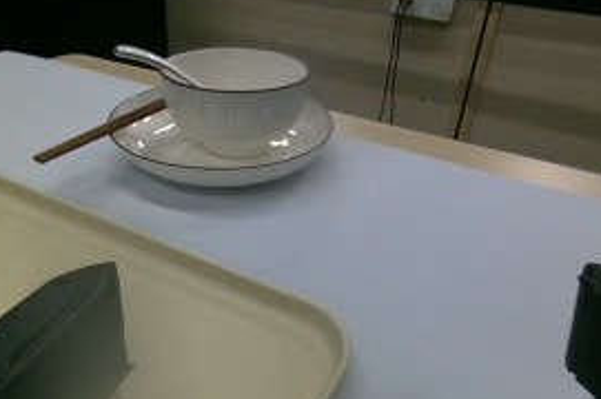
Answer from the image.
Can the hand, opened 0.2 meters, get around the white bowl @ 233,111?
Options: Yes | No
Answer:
Yes
